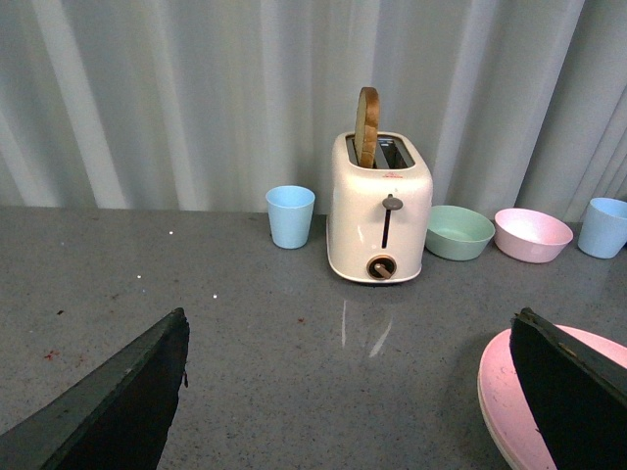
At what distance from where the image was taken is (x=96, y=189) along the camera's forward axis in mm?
724

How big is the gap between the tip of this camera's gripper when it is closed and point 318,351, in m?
0.368

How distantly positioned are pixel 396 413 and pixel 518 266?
360 millimetres

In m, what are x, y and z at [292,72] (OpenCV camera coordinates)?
(-0.033, -0.267, 0.620)

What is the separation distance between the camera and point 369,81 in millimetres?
626

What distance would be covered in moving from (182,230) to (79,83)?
0.278 meters

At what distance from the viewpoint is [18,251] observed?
2.013 feet

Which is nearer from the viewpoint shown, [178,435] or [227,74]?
[178,435]

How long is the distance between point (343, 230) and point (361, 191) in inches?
2.53

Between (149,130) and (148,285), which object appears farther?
(149,130)

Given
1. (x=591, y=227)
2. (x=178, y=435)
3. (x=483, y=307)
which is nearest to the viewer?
(x=178, y=435)

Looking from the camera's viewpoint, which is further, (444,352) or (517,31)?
(517,31)

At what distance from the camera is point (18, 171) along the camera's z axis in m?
0.701

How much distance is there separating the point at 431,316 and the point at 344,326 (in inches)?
4.65

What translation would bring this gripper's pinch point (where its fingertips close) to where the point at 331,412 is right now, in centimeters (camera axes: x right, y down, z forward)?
(1.0, 14.8, 28.3)

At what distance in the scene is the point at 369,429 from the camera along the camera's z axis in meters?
0.371

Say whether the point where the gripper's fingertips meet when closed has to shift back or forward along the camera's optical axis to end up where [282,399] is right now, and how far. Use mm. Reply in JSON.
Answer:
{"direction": "forward", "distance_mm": 294}

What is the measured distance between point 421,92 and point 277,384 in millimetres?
518

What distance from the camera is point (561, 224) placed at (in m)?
0.663

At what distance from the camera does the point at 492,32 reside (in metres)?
0.597

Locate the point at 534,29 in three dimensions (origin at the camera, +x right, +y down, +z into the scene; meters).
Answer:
(0.327, -0.311, 0.571)

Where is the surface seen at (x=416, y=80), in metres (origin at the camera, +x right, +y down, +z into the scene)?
(0.173, -0.267, 0.648)

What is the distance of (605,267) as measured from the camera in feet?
2.038

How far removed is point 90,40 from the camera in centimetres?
58.9

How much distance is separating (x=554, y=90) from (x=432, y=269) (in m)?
0.366

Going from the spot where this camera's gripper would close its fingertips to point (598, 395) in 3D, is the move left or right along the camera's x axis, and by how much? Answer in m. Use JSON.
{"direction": "right", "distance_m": 0.045}

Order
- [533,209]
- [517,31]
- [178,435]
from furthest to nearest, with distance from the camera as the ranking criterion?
[533,209] → [517,31] → [178,435]
